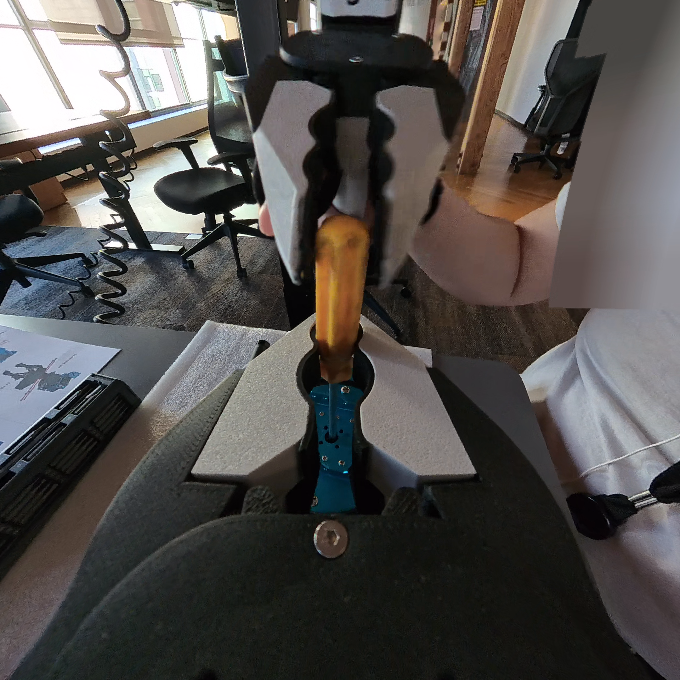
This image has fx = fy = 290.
Find the depth of the spot at (x=159, y=397). (Unit: m) Tell me briefly.
Maybe 0.287 m.
How much farther from the viewer is the spot at (x=662, y=594) than the spot at (x=226, y=414) (m)? Tell me briefly.
The spot at (x=662, y=594) is 0.114 m farther back.
The spot at (x=568, y=23) is further than the spot at (x=145, y=206) by how much (m)? Tell me briefly.
Approximately 1.053 m.
Looking at this photo, is the spot at (x=452, y=196) or the spot at (x=282, y=221) farther from where the picture was taken? Tell me briefly.
The spot at (x=452, y=196) is the more distant one.
Distance between the spot at (x=568, y=23) and the spot at (x=145, y=206) please
(Unit: m) Tell me briefly.
Estimated: 5.617 m.
distance from the spot at (x=282, y=221) to the spot at (x=452, y=196) (m)? Tell me briefly.
My estimate is 0.213 m.
